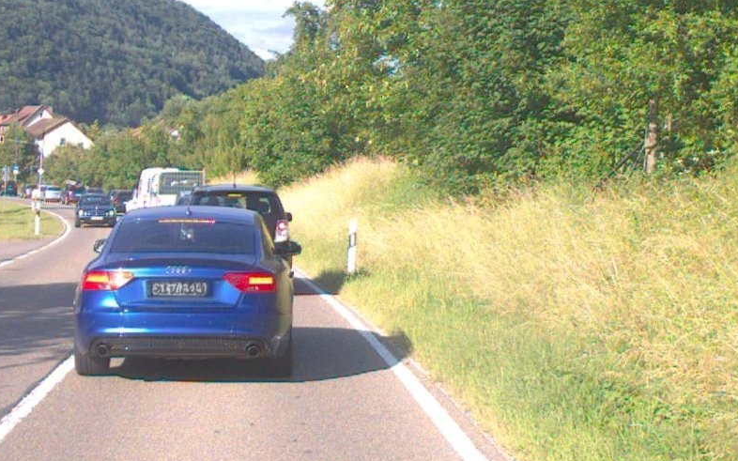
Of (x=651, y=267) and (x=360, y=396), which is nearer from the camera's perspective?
(x=360, y=396)

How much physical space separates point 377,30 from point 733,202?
1041 inches

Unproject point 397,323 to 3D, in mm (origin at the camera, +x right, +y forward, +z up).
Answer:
(321, 17017, -995)

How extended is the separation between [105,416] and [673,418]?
3859 mm

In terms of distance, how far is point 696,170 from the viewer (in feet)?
81.7

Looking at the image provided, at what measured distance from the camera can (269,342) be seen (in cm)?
1197

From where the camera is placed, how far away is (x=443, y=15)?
132 ft

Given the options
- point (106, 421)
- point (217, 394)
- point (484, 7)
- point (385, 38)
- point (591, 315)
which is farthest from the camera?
point (385, 38)

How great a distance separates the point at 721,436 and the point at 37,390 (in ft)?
17.6

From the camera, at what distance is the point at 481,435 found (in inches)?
391

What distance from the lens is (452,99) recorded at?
37.8m

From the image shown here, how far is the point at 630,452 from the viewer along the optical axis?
345 inches

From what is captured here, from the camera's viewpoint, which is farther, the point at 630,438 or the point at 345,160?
the point at 345,160

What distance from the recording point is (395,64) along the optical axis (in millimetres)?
40843

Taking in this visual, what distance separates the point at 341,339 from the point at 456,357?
11.3 ft

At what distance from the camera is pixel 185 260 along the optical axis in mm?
11839

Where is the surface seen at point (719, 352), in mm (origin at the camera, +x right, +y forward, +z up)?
(2538, 11012, -844)

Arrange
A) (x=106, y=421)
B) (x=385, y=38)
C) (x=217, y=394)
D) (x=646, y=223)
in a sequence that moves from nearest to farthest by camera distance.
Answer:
1. (x=106, y=421)
2. (x=217, y=394)
3. (x=646, y=223)
4. (x=385, y=38)

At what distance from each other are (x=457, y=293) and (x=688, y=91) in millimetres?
6375

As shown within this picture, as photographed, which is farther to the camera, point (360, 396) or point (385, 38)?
point (385, 38)

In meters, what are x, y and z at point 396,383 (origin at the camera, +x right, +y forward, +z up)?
(0.23, 12.57, -1.20)

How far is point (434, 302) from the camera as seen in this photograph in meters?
18.2

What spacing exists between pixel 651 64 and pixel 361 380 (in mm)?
10336
